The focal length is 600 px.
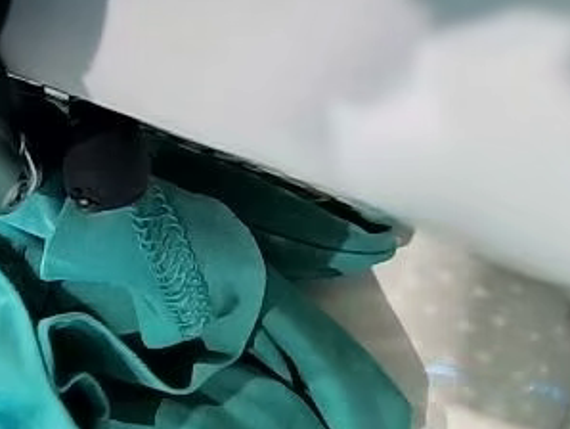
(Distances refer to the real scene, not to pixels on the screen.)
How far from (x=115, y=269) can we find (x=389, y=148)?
0.202 feet

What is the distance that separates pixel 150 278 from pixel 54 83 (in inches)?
1.88

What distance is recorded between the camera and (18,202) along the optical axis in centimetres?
9.3

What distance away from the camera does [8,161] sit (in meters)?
0.083

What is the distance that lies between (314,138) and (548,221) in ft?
0.074

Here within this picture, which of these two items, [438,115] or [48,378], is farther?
[48,378]

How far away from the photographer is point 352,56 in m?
0.063

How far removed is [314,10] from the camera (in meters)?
0.063

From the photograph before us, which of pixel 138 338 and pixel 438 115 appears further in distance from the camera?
pixel 138 338

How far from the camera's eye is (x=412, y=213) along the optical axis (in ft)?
0.229

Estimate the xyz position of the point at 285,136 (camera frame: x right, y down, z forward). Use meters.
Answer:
(0.000, -0.009, 0.069)

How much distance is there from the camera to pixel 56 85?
0.074 meters

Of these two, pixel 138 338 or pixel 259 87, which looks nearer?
pixel 259 87

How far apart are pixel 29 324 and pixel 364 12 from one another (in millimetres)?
90

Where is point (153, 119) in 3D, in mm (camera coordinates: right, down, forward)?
(-16, -12, 73)

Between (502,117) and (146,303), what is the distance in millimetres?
76

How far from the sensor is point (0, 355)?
12.2cm

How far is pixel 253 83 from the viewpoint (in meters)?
0.067

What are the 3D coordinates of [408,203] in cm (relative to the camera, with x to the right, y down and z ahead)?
(1.2, -0.1, 6.8)

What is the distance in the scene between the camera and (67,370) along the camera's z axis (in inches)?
4.82
